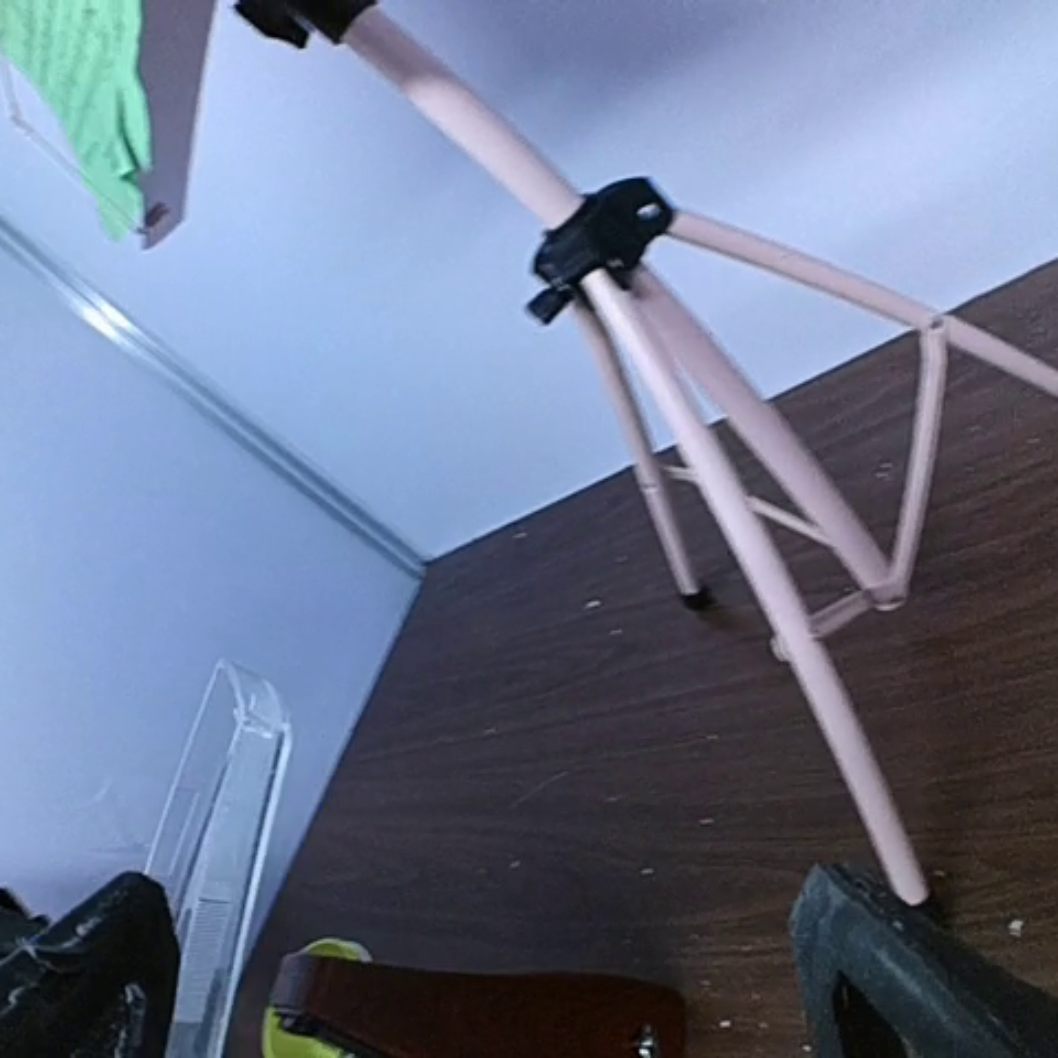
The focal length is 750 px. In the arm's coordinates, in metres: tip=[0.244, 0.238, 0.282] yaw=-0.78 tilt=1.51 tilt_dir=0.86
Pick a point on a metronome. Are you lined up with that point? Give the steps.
Metronome: at (463, 1019)
Going straight down, the gripper lands: below the picture
Gap right in the picture ~ -0.158 m
Gap up in the picture ~ 0.079 m
Picture right, in the arm's axes = (cos(yaw), sin(yaw)) = (cos(-0.78), sin(-0.78)) = (0.711, -0.703)
Picture up, in the arm's axes = (-sin(yaw), cos(yaw)) = (0.703, 0.711)
Move = gap right * picture right + gap up * picture up = -0.158 * (0.711, -0.703) + 0.079 * (0.703, 0.711) = (-0.057, 0.167) m
Target = tip + move = (0.244, 0.238) + (-0.057, 0.167) = (0.187, 0.405) m
Distance to move = sqrt((-0.057)**2 + 0.167**2) = 0.176 m
Lined up (within 0.02 m)? 0.176 >= 0.02, so no
